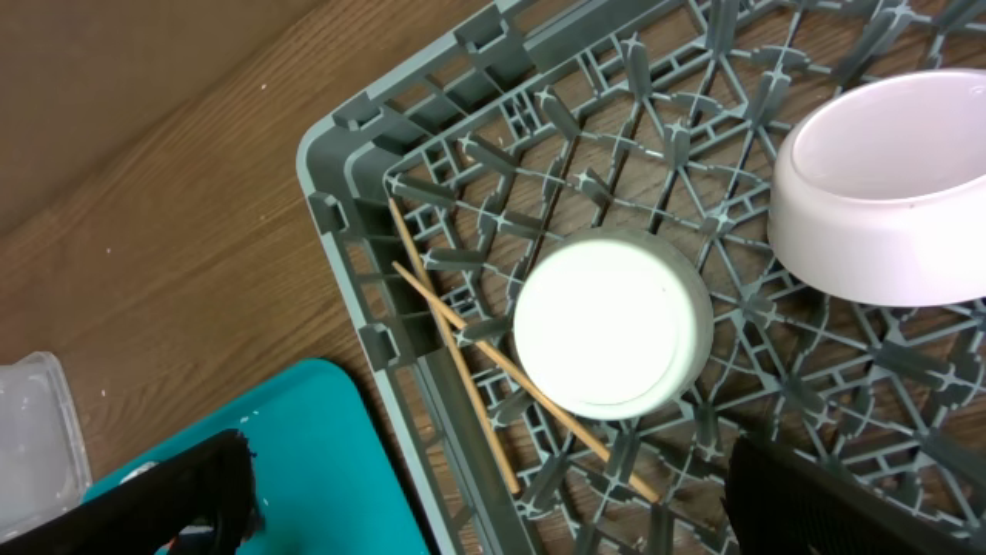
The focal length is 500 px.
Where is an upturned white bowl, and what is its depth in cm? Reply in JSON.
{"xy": [612, 327], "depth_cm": 26.1}
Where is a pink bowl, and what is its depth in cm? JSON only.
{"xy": [886, 191], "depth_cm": 20.7}
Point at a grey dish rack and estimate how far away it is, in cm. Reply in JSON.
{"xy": [347, 171], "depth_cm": 36.6}
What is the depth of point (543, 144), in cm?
36.9
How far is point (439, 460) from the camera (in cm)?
33.2
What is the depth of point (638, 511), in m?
0.351
